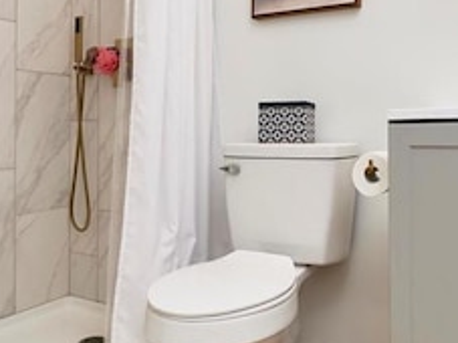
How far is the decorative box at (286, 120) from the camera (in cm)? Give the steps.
Opposite edges: (257, 122), (315, 122)
Real size ≈ 19.4 cm
Size in pixels = 315 - 257 = 58 px
Focal length ≈ 510 px
Distance = focal length * real size / size in pixels = 510 * 19.4 / 58 = 170.6 cm
